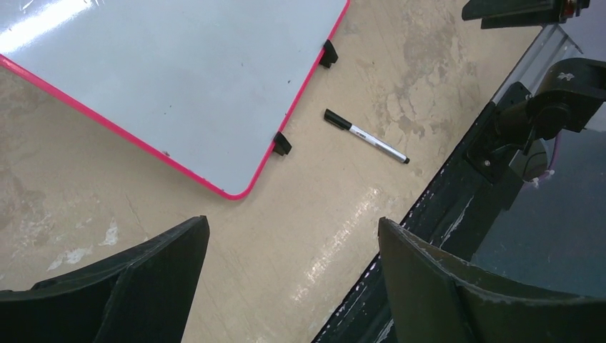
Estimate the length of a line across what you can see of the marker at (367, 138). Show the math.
Actual span ≈ 13.9 cm
Edge pixels: (324, 113), (407, 162)
Span in the image = √((407 − 324)² + (162 − 113)²) = 96 px
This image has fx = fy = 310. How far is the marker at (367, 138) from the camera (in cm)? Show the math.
Depth = focal length × actual span / span in the image = 310 × 13.9 / 96 = 44.9 cm
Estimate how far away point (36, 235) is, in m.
0.307
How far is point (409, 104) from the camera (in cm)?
47.3
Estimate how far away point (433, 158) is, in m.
0.465
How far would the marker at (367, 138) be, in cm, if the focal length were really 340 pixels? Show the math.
Depth = focal length × actual span / span in the image = 340 × 13.9 / 96 = 49.2 cm
